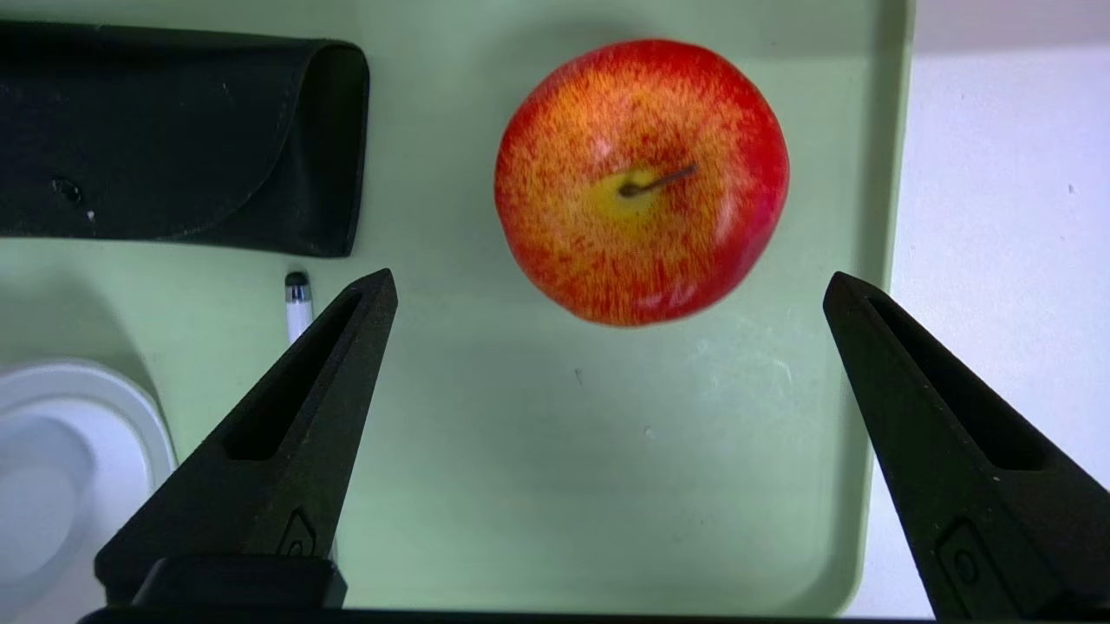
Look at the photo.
Is the apple seen at (x=642, y=176) too wide to fit between gripper fingers that open to 4 cm? Yes
Does moving the apple seen at (x=642, y=176) to where the tray seen at (x=610, y=471) is mean moving it farther from the camera or closer to the camera? farther
To get the apple seen at (x=642, y=176) to the tray seen at (x=610, y=471), which way does it have to go in the frame: down or up? down
